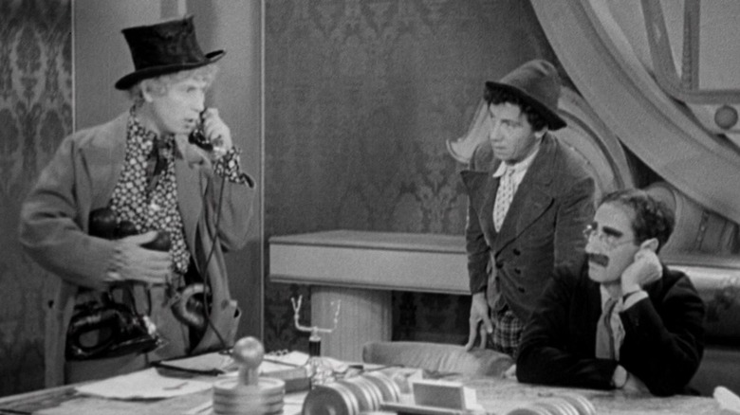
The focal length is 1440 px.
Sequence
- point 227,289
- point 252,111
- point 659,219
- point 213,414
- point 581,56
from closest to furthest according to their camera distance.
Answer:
point 213,414
point 659,219
point 227,289
point 581,56
point 252,111

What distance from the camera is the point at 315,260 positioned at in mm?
5441

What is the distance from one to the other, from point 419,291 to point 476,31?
3.40ft

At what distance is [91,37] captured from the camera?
578 centimetres

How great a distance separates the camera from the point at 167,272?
161 inches

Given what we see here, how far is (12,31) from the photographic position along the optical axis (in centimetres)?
542

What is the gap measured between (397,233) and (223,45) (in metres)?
1.09

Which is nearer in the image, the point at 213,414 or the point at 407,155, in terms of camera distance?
the point at 213,414

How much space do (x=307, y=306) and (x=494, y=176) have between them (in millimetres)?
1766

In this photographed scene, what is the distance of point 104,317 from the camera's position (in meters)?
4.06

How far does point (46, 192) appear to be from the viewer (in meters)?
4.06

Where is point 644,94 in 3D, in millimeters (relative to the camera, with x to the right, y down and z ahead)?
(956, -395, 5000)

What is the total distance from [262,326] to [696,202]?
81.1 inches

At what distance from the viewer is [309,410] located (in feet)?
9.62

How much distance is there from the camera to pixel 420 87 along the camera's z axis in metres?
5.67

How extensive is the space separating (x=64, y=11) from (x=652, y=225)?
303 centimetres

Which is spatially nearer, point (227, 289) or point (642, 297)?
point (642, 297)

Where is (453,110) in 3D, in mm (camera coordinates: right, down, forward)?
(323, -379, 5594)

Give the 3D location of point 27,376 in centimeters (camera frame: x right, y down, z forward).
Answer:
(-134, 66, 561)

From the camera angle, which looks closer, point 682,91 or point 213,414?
point 213,414

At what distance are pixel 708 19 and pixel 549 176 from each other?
97 centimetres

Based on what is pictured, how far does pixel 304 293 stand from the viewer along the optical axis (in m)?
6.04

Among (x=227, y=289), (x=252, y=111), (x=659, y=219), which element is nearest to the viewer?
(x=659, y=219)
